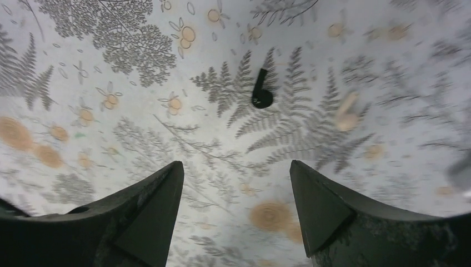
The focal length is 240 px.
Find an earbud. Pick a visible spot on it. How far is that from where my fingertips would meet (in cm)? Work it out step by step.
Where the fingertips would meet: at (236, 165), depth ≈ 14.9 cm
Earbud: at (347, 119), depth ≈ 19.8 cm
Ahead = object depth − fingertip depth = 19.8 − 14.9 = 4.9 cm
Right of the fingertips ≈ 9.1 cm
Down from the fingertips ≈ -3.2 cm
Straight-line distance = √(ahead² + right² + down²) = √(4.9² + 9.1² + (-3.2)²) = 10.8 cm
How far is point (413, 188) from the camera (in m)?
0.22
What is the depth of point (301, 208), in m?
0.13
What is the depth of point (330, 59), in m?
0.18
